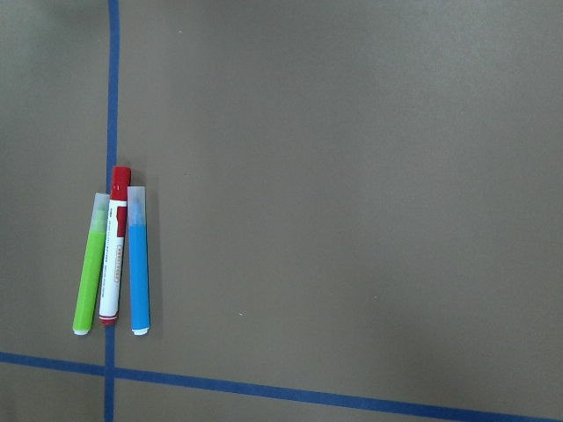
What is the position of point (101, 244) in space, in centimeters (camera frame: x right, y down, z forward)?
(-16.6, 3.3, 37.4)

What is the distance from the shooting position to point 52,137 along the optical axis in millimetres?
392

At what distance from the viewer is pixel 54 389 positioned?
392 millimetres

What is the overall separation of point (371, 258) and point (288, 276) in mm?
71

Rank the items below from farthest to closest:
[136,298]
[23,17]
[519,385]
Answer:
[23,17] → [136,298] → [519,385]

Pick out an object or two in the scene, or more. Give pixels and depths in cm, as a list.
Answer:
- blue pen [140,268]: 36.4 cm

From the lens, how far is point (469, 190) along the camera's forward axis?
1.038ft

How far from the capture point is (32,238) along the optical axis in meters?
0.397

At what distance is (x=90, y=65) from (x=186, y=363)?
291 millimetres

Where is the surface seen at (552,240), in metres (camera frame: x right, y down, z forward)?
(0.204, 0.023, 0.305)

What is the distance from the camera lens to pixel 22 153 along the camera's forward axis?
1.307 feet

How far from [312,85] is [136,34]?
0.172m

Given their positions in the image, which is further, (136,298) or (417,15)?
(136,298)

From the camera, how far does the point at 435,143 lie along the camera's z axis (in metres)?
0.321

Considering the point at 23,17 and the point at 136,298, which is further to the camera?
the point at 23,17

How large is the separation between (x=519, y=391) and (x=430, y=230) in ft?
0.457

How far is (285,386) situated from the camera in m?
0.347

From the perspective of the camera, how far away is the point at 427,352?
1.061ft
